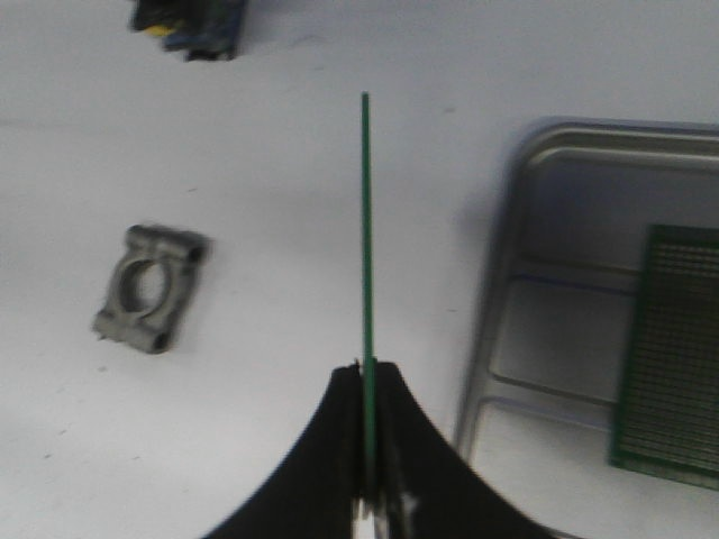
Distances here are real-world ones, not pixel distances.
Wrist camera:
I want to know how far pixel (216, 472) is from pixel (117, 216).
5.3 in
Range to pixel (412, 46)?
9.3 in
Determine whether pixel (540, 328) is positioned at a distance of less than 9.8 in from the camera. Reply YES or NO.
YES
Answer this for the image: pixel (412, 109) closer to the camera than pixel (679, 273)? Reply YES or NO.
NO
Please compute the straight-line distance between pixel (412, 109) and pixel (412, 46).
1.1 in
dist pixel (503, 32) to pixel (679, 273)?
4.5 in
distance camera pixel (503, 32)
8.7 in
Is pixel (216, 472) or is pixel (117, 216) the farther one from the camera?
Pixel (117, 216)
